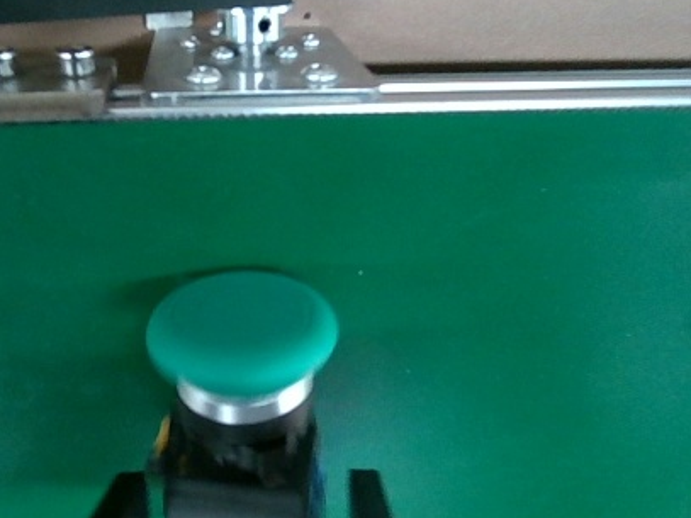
Q1. tool tip to the green button seen at column 241, row 323, in tool frame
Report lengths in m. Use a full sentence.
A1. To touch the green button seen at column 241, row 323, the robot must shift its gripper 0.000m left, 0.050m up and 0.017m back.

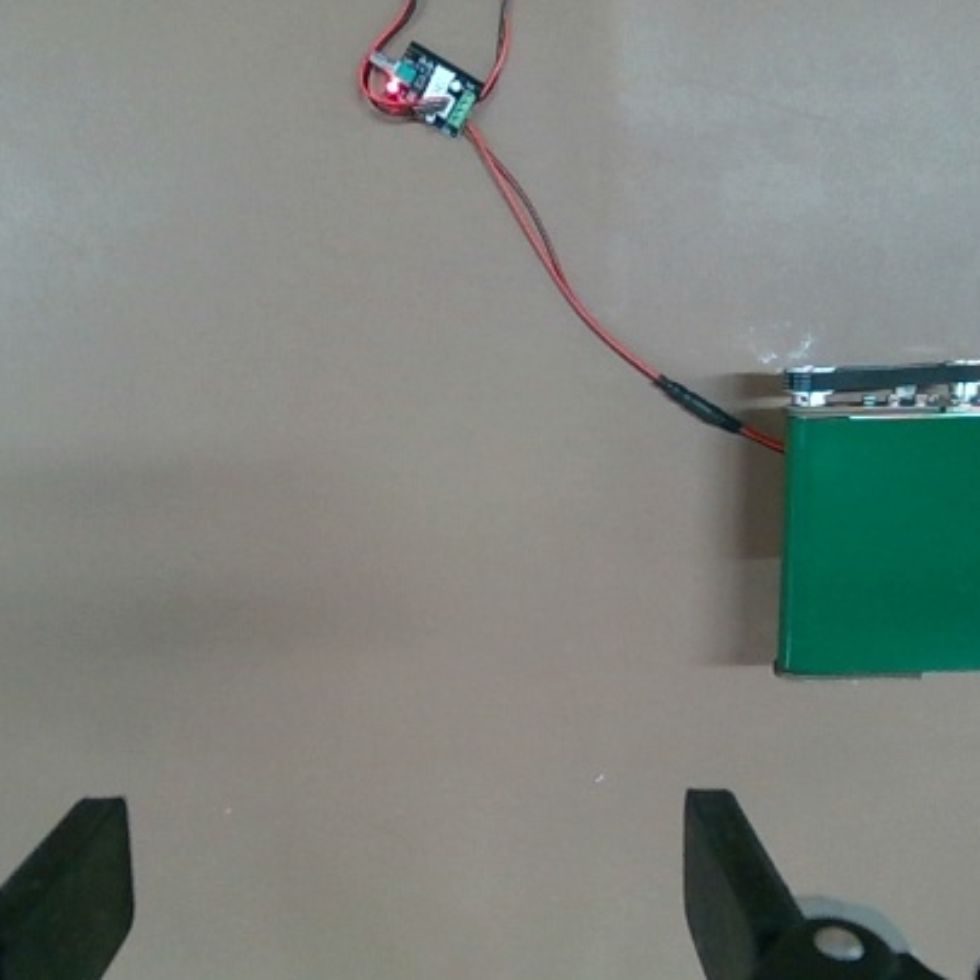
Q2. tool tip to the red-and-black wiring seen at column 572, row 301, in tool frame
Report lengths in m. Use a full sentence.
A2. To touch the red-and-black wiring seen at column 572, row 301, the robot must shift its gripper 0.070m right, 0.123m up and 0.416m forward.

